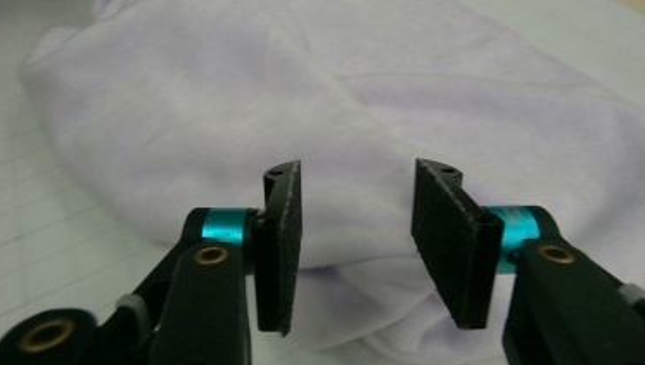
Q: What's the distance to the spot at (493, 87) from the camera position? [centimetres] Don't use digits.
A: twenty-five centimetres
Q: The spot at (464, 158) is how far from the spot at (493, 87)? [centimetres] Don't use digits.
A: seven centimetres
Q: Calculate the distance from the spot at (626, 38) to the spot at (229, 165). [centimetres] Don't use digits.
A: thirty-one centimetres
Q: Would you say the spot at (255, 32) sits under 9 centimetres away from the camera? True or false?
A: false
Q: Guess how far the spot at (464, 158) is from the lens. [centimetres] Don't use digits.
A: twenty-one centimetres
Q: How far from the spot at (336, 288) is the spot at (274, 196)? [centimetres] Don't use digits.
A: ten centimetres
